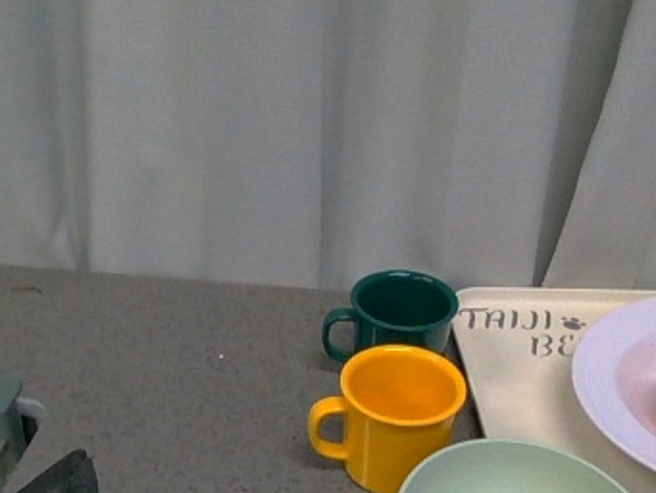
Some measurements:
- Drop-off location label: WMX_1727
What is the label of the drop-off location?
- WMX_1727
- What depth does the camera see the surface at (558,418) at?
- 542 millimeters
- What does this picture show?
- A dark green mug and a yellow mug stand on a grey surface beside a pale green bowl and a cream tray holding a light purple dish, with a pale grey curtain behind.
